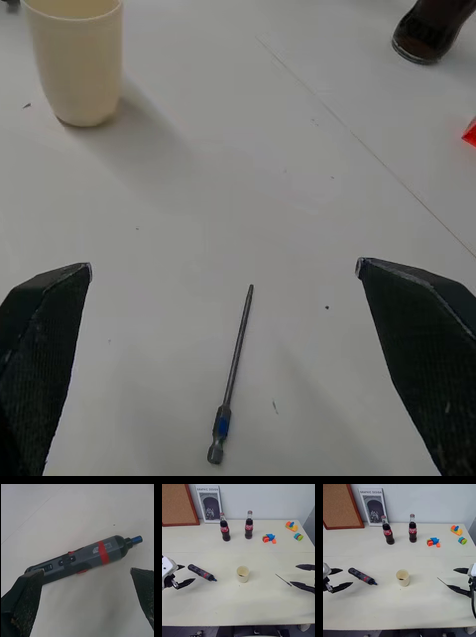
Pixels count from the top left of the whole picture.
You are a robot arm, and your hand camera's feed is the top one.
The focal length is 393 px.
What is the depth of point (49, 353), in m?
0.074
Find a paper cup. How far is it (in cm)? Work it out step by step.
Location: (75, 59)
Endpoints: (36, 63), (121, 63)
Span in pixels = 121 - 36 = 85 px
Real span ≈ 5.4 cm
Distance = focal length · real span / span in pixels = 393 · 5.4 / 85 = 25.0 cm
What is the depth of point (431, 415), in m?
0.072
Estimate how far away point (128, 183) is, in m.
0.265
